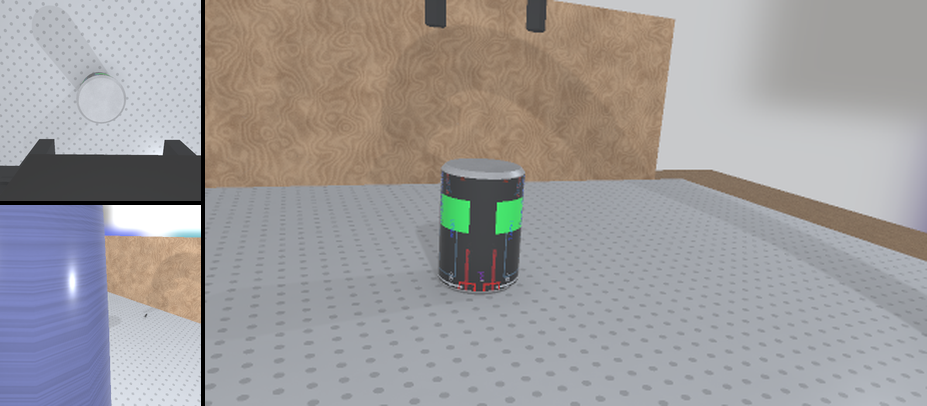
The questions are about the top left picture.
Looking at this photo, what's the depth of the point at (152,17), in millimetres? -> It's 302 millimetres away.
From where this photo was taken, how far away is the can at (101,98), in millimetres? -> I'd say 220 millimetres.
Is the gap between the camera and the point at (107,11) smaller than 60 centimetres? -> Yes.
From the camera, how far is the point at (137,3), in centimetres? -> Close to 29.5 centimetres.
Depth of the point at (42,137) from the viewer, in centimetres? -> The camera is 34.6 centimetres from the point at (42,137).
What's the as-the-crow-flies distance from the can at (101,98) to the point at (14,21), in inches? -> approx 9.4 inches
